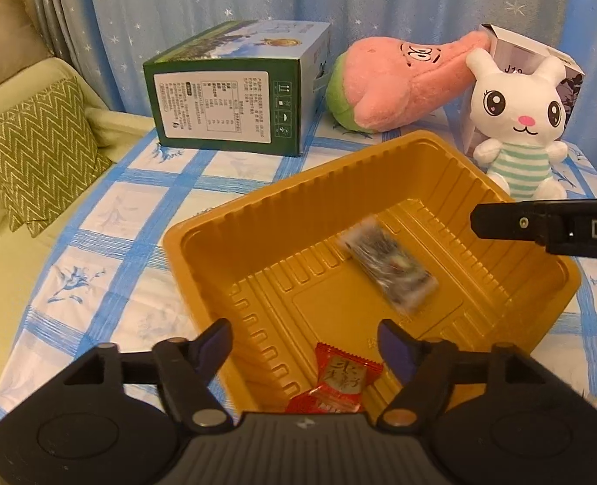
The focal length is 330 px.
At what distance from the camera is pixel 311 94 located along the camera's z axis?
1.273 feet

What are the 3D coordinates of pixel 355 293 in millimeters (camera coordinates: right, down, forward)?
(47, 42, 266)

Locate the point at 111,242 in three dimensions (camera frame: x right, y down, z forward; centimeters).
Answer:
(-19.9, 0.0, 30.5)

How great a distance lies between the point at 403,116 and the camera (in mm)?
395

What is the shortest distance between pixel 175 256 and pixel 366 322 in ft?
0.504

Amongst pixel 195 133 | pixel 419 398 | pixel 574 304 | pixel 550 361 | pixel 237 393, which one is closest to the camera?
pixel 419 398

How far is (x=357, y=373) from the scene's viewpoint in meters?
0.198

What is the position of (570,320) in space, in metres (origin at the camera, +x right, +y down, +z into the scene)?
(0.274, 0.079, 0.235)

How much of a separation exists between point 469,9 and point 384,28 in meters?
0.181

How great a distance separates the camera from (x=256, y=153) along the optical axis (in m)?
0.400

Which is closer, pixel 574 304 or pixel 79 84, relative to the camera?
pixel 574 304

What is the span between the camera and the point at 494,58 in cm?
29.8

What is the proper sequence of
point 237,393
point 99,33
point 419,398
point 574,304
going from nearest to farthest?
point 419,398 < point 237,393 < point 574,304 < point 99,33

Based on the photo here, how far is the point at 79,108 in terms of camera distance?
2.698 ft

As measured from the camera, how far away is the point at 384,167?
290 millimetres

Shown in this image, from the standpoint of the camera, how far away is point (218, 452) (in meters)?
0.049

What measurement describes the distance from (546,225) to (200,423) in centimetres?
12.7

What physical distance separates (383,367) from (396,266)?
8.2 centimetres

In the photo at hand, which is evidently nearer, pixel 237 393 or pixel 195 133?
pixel 237 393

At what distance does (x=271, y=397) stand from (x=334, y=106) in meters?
0.362

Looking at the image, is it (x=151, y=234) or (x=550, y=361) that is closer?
(x=550, y=361)

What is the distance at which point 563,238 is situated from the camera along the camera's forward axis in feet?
0.291

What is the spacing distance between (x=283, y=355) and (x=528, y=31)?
2.018 feet
